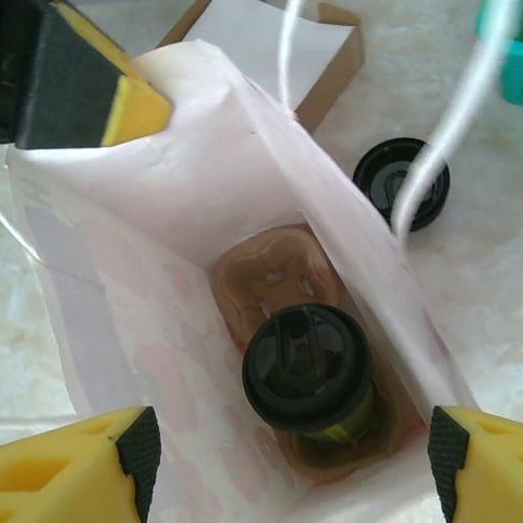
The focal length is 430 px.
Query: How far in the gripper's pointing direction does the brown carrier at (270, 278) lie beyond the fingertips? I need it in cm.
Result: 30.5 cm
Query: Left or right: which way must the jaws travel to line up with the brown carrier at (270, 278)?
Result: left
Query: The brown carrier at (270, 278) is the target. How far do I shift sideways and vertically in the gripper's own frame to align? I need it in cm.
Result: left 2.0 cm, down 12.1 cm
